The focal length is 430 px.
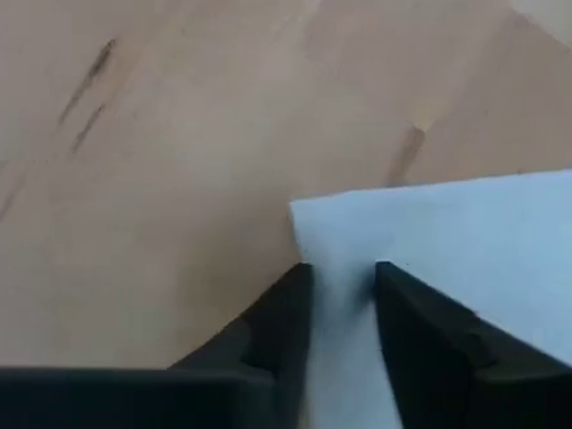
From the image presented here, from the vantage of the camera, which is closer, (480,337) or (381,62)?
(480,337)

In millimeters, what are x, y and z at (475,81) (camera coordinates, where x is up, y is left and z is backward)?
(37, -54, -117)

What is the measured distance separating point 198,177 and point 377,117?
5.0cm

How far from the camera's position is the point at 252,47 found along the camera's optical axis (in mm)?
111

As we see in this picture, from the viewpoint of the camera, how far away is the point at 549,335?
0.376 feet

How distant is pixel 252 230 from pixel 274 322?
0.133 ft

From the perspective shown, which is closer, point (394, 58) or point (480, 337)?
point (480, 337)

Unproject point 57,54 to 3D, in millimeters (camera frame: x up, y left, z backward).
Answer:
(40, 57, -107)

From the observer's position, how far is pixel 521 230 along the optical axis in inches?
4.54

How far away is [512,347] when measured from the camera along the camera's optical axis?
0.203 feet

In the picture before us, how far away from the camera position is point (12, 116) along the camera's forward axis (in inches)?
4.15

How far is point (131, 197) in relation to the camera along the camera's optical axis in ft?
0.352

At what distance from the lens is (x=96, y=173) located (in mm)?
107

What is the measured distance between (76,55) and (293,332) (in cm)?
8.7

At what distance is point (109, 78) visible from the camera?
0.108 meters

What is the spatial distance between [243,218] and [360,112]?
0.042m

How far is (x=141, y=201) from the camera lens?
0.107 m

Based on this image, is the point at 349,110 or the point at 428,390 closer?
the point at 428,390

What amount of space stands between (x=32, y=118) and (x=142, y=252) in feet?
0.138

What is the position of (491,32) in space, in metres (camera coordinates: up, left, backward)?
(0.052, -0.059, -0.118)
